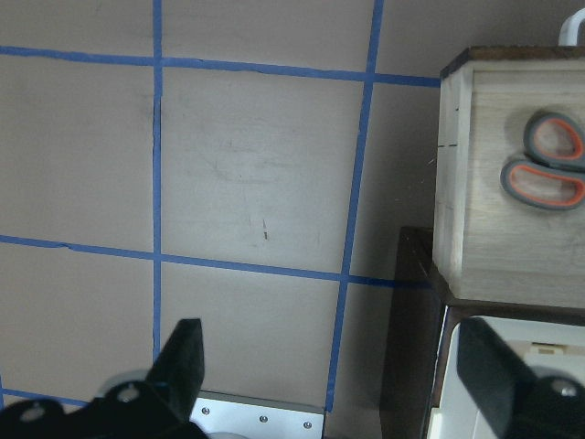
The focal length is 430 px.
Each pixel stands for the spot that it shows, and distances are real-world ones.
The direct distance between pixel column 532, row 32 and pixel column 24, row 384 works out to 0.786 m.
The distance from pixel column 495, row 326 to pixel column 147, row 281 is 0.423 m.
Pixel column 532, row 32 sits 0.442 m from the camera.
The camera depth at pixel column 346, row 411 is 0.569 m.
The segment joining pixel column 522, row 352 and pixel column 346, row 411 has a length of 0.358 m.
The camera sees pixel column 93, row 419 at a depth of 0.096 m.
